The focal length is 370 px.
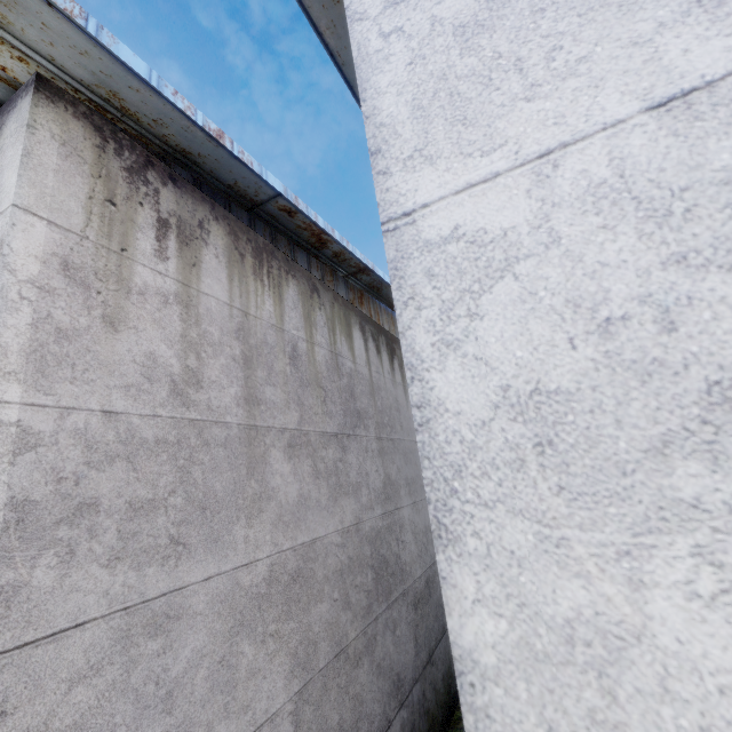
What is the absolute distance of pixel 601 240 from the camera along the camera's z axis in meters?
0.83

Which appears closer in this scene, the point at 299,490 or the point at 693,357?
the point at 693,357

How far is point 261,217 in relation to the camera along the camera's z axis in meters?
5.15

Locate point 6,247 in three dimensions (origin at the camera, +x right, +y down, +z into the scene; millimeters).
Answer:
(-2396, -788, 2438)

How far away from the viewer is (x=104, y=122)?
10.9 ft

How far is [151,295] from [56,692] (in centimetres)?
282

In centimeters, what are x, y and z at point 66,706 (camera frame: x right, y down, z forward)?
(-177, 201, 216)

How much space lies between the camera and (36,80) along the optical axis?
288 centimetres

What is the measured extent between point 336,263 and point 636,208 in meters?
6.31

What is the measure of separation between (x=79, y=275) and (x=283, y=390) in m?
2.46

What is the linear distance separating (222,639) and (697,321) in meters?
3.93

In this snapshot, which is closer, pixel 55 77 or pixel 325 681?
pixel 55 77

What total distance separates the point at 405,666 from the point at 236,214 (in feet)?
23.8

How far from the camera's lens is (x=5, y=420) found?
2.22 meters

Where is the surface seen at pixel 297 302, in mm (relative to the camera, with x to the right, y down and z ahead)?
(-1042, -972, 5605)

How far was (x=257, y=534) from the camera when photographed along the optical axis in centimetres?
379

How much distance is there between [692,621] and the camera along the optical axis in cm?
64

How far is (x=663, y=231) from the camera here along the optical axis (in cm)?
78

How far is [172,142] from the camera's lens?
3734 millimetres

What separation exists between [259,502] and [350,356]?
346 cm

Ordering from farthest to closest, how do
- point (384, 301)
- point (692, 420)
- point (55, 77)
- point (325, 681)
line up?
point (384, 301)
point (325, 681)
point (55, 77)
point (692, 420)

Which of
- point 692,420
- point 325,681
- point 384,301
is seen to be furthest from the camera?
point 384,301

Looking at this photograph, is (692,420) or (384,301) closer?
(692,420)
